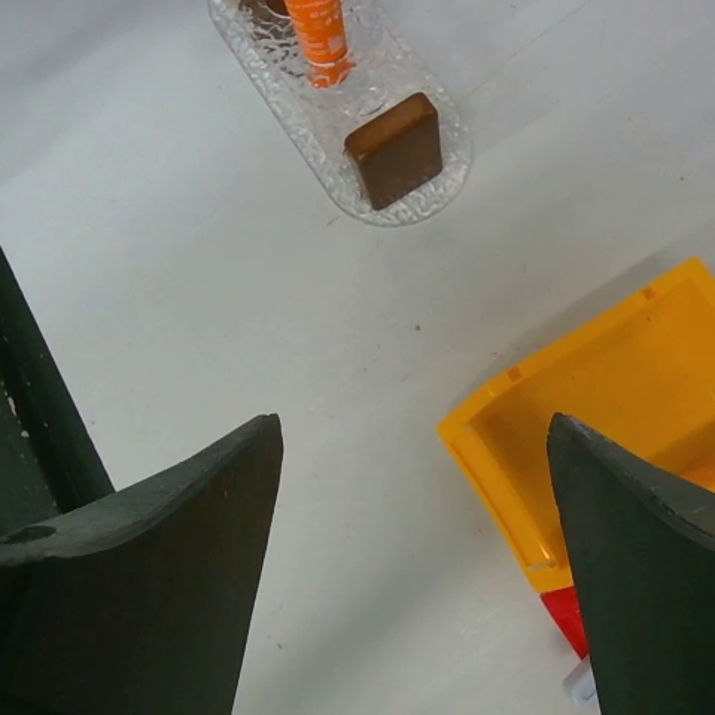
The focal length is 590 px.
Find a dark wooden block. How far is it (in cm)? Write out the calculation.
Pixel: (398, 149)
Opposite edges: (361, 175), (438, 127)
Span in pixels = √((438 - 361)² + (175 - 127)²) = 91 px
Real span ≈ 5.8 cm
Distance = focal length × real span / span in pixels = 590 × 5.8 / 91 = 37.6 cm
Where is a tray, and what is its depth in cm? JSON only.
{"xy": [309, 142], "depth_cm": 44.4}
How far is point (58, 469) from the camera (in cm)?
43.0
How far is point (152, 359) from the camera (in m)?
0.431
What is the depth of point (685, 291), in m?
0.335
